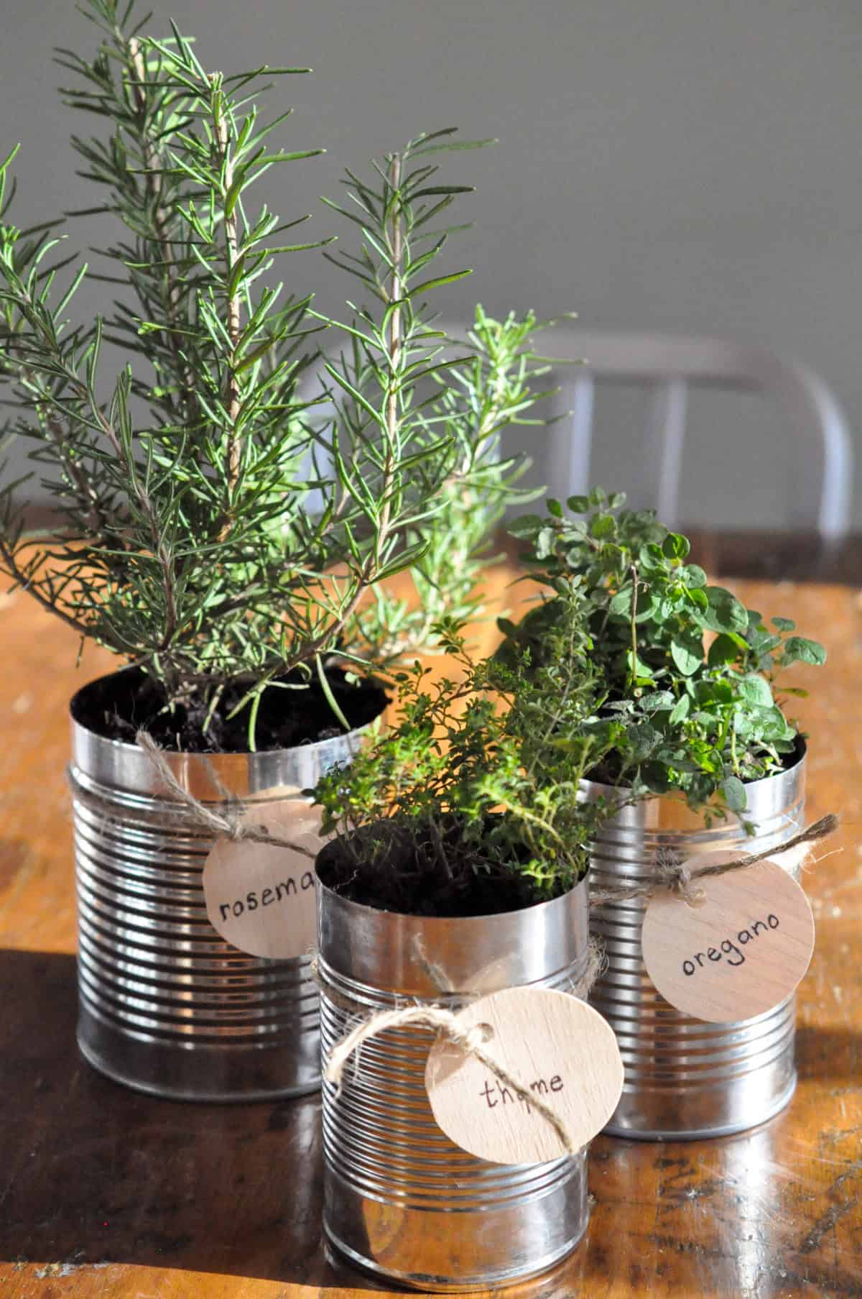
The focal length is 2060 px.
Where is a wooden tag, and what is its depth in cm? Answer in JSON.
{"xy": [539, 1063], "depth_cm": 53.4}
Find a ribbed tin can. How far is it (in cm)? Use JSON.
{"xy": [172, 939], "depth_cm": 62.1}
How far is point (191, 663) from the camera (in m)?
0.631
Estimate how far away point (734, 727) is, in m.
0.588
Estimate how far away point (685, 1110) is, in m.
0.613
